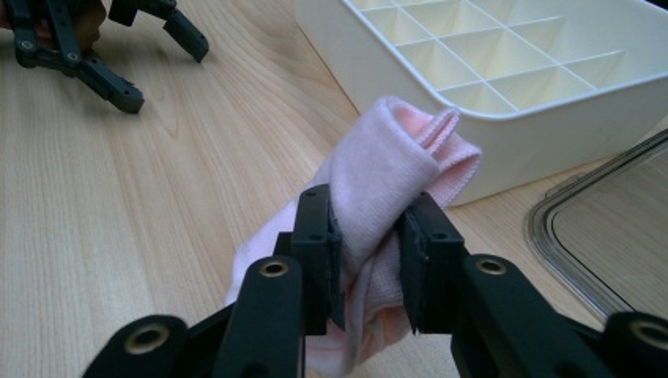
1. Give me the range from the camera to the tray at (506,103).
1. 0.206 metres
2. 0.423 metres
1.
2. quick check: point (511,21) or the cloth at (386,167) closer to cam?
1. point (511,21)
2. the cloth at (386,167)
2.
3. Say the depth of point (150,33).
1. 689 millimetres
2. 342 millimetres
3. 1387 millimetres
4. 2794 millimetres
2.
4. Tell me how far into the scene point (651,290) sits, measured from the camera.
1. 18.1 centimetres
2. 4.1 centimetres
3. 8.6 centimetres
1.
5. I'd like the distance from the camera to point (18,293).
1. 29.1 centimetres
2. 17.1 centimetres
2.
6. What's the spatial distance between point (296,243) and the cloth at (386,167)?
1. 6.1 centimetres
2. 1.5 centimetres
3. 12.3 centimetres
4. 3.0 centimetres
4.
